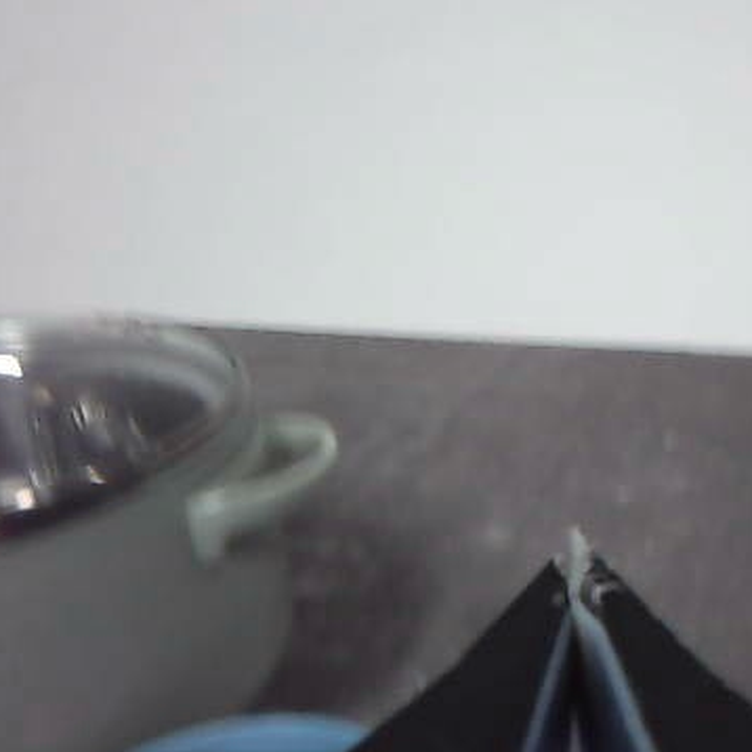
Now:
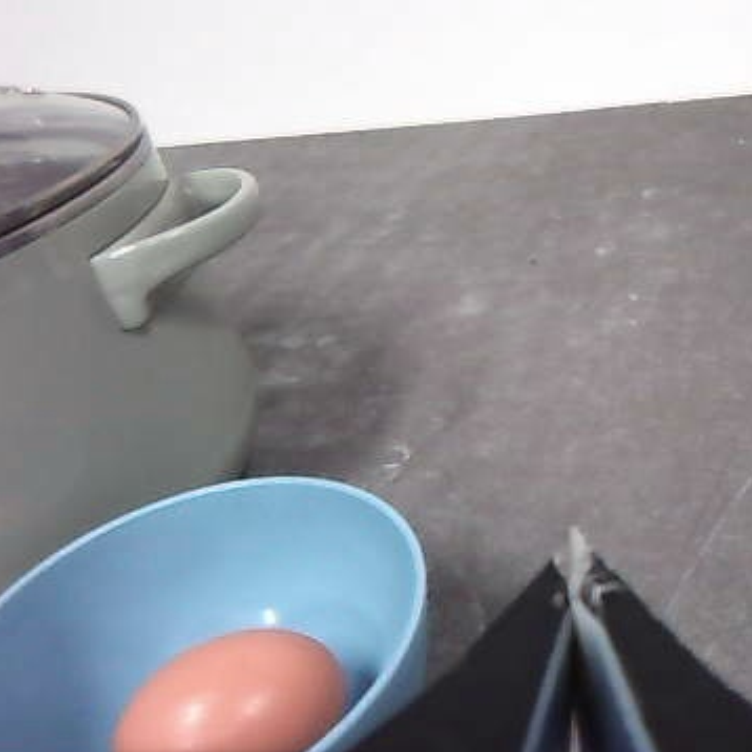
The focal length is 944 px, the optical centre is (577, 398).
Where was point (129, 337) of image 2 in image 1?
[202, 569]
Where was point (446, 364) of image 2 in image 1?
[467, 594]
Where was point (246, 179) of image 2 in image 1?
[327, 436]
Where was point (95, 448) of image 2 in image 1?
[152, 669]
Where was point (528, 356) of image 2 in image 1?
hidden
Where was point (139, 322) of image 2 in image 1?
[215, 559]
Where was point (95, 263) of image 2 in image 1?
[186, 502]
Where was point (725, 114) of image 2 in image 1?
[747, 371]
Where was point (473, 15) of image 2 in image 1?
[529, 253]
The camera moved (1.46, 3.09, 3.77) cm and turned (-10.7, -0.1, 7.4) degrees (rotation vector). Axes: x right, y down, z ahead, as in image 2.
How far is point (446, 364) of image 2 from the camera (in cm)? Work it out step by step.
Match in image 1: (467, 594)
Lens distortion: small
Without the rotation = (467, 594) rotated by (10.7, 0.1, -7.4) degrees = (485, 427)
Parallax in y = 427 − 364 = 63 px
Pixels from centre = 427 − 398 = 29 px
Depth = (focal length × move down − pixels from centre × move ahead) / parallax = (944 × 3.09 − 29 × 3.77) / 63 = (2916.96 − 109.33) / 63 = 2807.63 / 63 = 44.6 cm
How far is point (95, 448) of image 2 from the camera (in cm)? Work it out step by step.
Match in image 1: (152, 669)
Lens distortion: small
Without the rotation = (152, 669) rotated by (10.7, 0.1, -7.4) degrees = (197, 536)
Parallax in x = 197 − 95 = 102 px
Pixels from centre = 197 − 577 = -380 px
Depth = (focal length × move right − pixels from centre × move ahead) / parallax = (944 × 1.46 − (-380) × 3.77) / 102 = (1378.24 − (-1432.6)) / 102 = 2810.84 / 102 = 27.6 cm
